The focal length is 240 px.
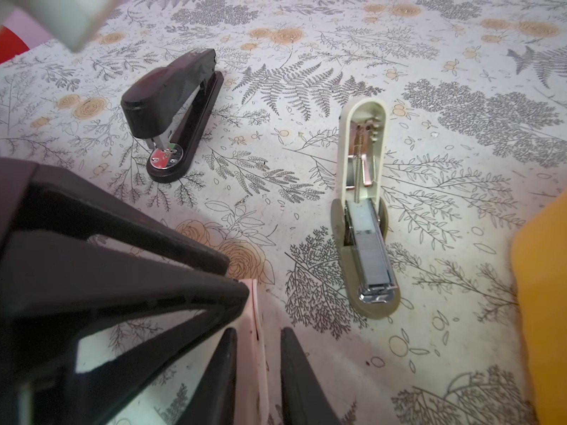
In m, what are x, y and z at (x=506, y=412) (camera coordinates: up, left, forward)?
(-0.084, -0.099, 0.121)

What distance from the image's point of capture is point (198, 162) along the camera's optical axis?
0.672 ft

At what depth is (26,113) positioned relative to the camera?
0.251m

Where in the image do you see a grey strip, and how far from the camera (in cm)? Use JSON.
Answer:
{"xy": [374, 258], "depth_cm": 14.0}

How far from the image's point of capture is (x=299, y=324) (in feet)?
0.452

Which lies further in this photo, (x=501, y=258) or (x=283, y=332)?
(x=501, y=258)

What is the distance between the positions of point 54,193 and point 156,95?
0.114 m

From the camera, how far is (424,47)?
294mm

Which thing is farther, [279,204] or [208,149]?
[208,149]

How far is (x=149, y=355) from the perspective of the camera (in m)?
0.081

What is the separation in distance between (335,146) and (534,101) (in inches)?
7.25

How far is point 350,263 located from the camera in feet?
0.481

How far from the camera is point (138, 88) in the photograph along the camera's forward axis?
157mm

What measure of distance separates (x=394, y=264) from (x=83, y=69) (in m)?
0.432

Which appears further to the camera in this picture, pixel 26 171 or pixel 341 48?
pixel 341 48

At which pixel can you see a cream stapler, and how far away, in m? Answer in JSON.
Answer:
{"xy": [360, 154], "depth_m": 0.138}

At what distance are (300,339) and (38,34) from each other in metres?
0.642

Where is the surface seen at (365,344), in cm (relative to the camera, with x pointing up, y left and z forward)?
(-6.5, -4.2, 13.3)

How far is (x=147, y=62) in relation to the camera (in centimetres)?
30.3
